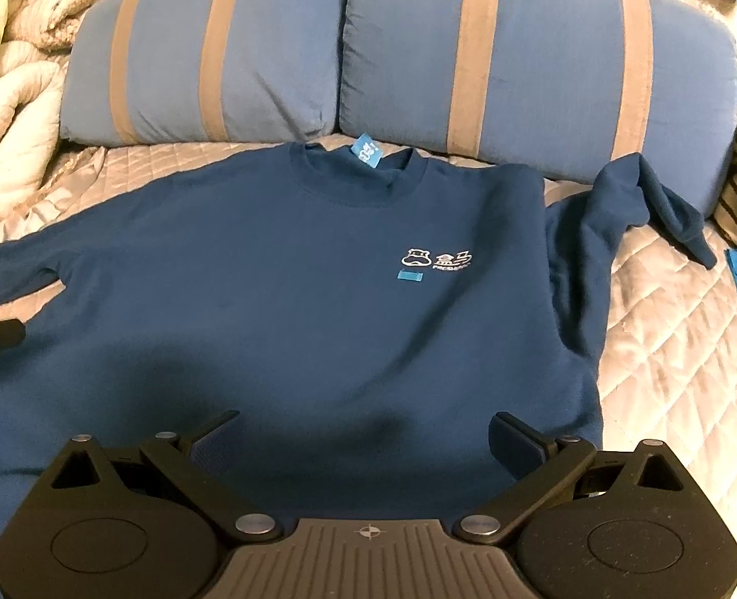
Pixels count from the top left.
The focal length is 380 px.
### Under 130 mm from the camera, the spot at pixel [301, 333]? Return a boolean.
false

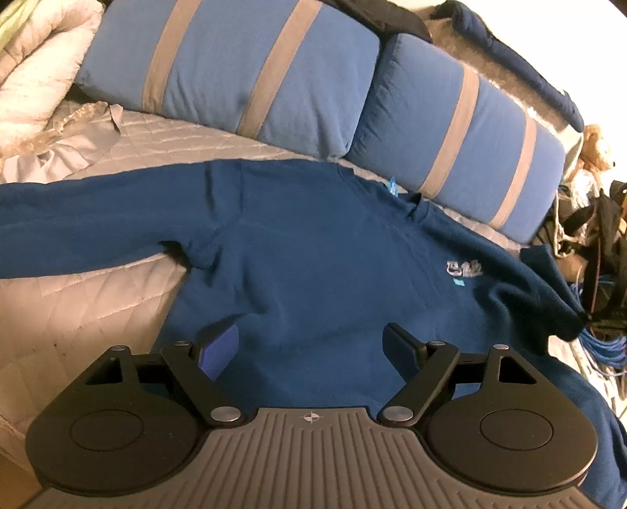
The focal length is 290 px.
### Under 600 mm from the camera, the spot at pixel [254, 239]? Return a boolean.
true

